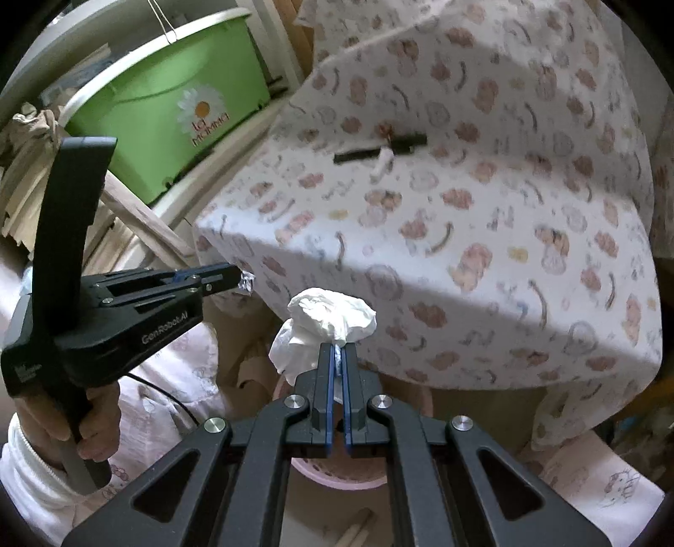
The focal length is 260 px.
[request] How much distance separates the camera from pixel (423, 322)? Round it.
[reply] 8 inches.
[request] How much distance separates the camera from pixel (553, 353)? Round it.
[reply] 6 inches.
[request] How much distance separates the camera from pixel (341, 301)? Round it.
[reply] 5 inches.
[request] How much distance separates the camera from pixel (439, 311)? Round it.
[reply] 7 inches.
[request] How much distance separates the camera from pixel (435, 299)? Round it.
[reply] 7 inches.
